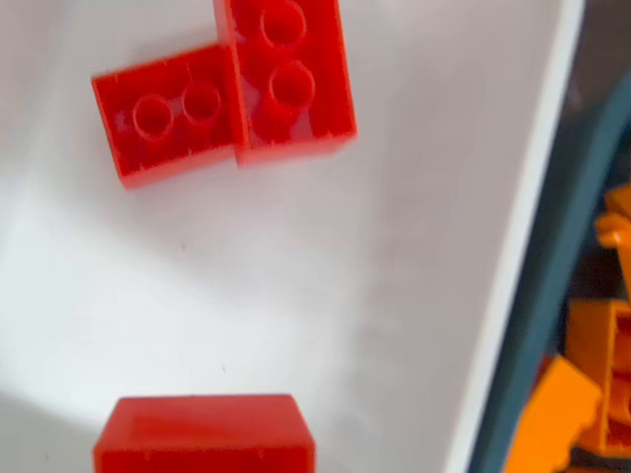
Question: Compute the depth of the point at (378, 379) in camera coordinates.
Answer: Approximately 16.7 centimetres

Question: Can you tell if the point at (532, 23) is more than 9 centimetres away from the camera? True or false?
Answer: True

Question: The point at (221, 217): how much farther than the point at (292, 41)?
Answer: Approximately 3.6 centimetres

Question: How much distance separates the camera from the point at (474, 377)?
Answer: Approximately 13.2 centimetres

